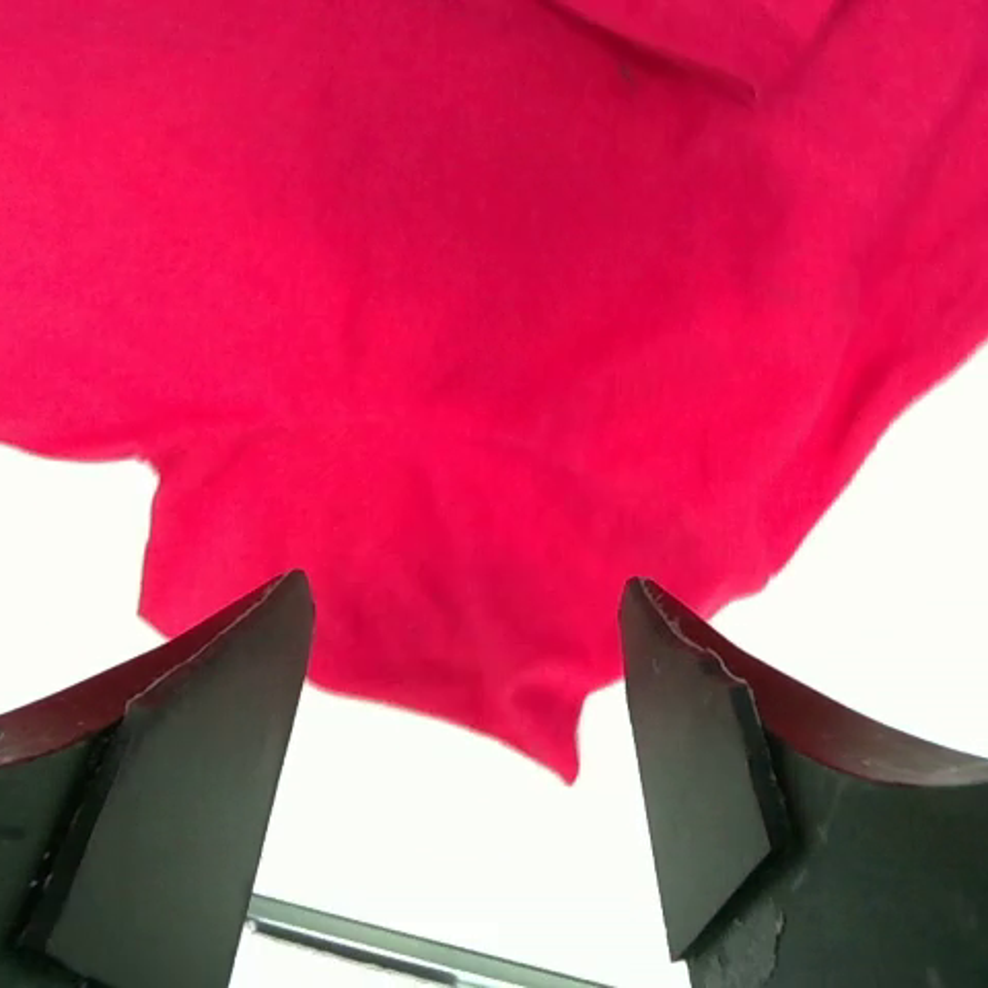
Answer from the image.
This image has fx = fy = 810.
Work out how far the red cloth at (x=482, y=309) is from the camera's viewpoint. 223 mm.
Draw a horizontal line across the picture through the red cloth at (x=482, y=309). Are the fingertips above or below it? Below.
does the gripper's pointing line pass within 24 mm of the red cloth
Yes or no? Yes.
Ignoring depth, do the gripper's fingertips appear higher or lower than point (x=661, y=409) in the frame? Lower.
